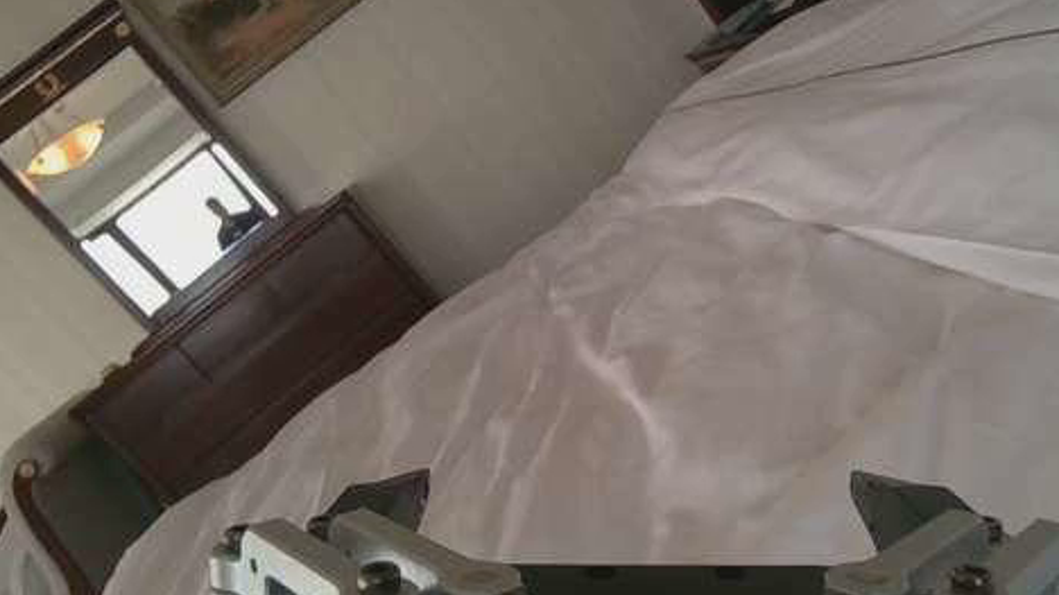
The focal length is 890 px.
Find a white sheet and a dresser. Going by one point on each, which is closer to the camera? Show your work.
White sheet: pixel (1021, 272), depth ≈ 51.1 cm
Dresser: pixel (306, 299), depth ≈ 299.4 cm
Comparison: 51.1 < 299.4
Closer to the camera: white sheet
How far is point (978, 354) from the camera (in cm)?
48.0
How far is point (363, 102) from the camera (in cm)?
338.9
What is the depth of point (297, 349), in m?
3.013
